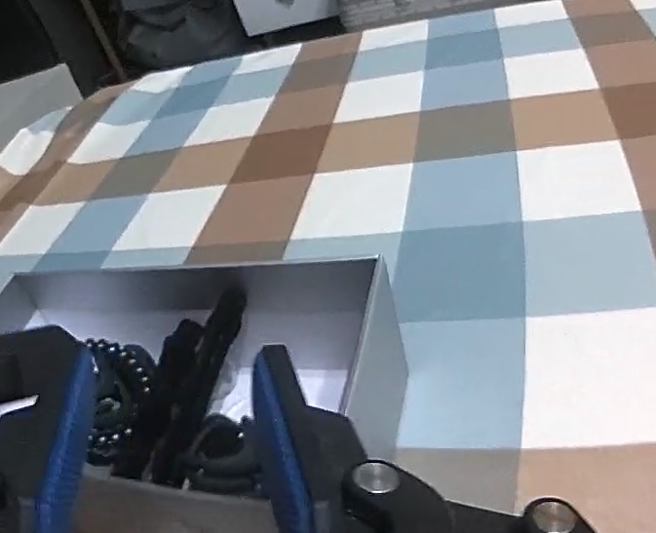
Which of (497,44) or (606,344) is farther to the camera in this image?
(497,44)

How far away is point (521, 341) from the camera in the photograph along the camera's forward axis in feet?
0.80

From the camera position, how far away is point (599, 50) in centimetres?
39.6

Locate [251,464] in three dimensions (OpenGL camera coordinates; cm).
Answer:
(-2.1, -6.1, -17.9)

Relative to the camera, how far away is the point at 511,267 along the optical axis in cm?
27.5

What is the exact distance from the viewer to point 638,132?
0.32m

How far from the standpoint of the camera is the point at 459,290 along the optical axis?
27.3cm

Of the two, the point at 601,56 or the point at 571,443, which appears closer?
the point at 571,443

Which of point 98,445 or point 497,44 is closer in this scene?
point 98,445

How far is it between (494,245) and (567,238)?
37 millimetres

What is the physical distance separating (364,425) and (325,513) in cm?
9.7

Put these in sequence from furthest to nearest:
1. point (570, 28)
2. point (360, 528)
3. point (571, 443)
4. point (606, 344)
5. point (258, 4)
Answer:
point (258, 4) > point (570, 28) > point (606, 344) > point (571, 443) > point (360, 528)

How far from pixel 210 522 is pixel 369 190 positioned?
0.23 m

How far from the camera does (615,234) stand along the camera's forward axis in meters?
0.27

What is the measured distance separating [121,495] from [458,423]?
125 mm

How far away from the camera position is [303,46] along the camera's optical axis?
0.56 m

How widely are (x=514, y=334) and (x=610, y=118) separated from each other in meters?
0.17

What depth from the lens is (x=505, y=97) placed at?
0.38 m

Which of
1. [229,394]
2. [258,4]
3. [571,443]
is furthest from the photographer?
[258,4]

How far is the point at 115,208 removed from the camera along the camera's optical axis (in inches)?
16.65

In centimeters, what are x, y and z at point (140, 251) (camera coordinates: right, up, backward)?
(-11.8, 0.9, -36.7)

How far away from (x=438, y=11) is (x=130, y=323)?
4.130ft

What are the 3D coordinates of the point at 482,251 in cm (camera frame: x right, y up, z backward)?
(7.6, 0.6, -28.9)
